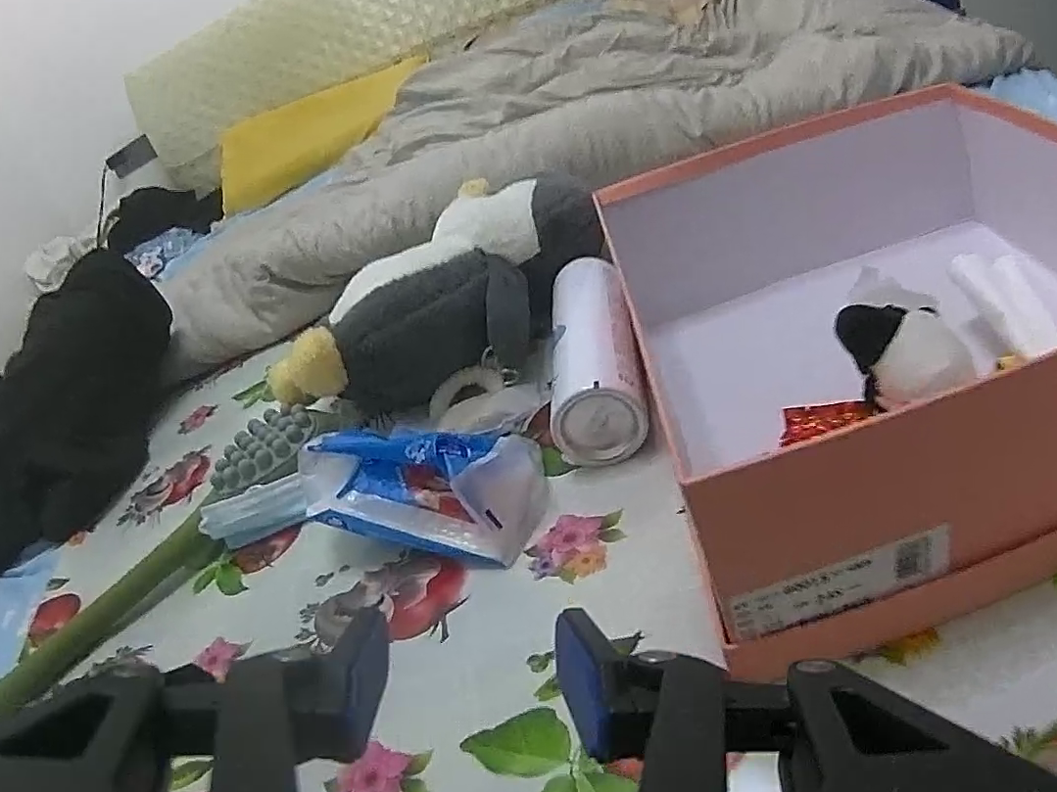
Measured horizontally, which side edge of the photo is a longer distance from the pink shoebox: left or right?
[A] left
[B] right
-> [A]
Someone sees this photo reflected in a mirror. Which half, right or left, should they look at to find the pink shoebox?
[A] right
[B] left
-> [B]
